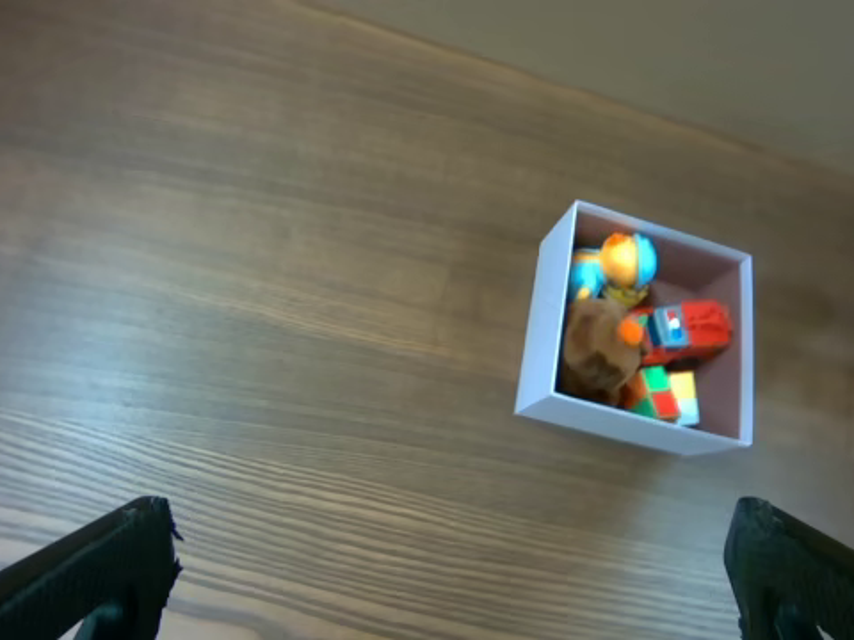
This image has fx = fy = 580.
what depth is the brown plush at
47.4 centimeters

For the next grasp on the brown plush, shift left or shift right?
right

